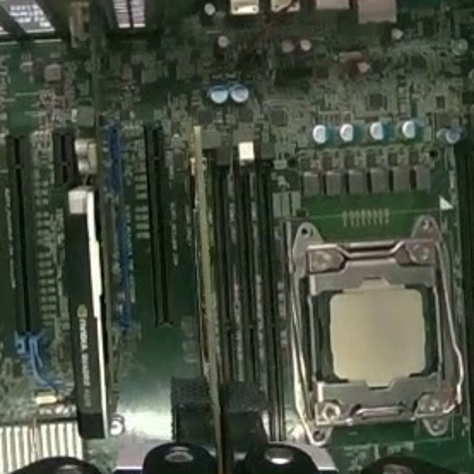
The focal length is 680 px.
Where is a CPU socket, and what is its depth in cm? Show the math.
Position in the image: (377, 358)
Edges: (369, 242), (382, 421)
Apparent span = √((382 - 369)² + (421 - 242)²) = 179 px
True span ≈ 8.2 cm
Depth = focal length · true span / apparent span = 680 · 8.2 / 179 = 31.2 cm
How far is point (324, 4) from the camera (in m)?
0.28
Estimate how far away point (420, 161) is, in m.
0.31
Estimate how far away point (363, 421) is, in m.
0.31
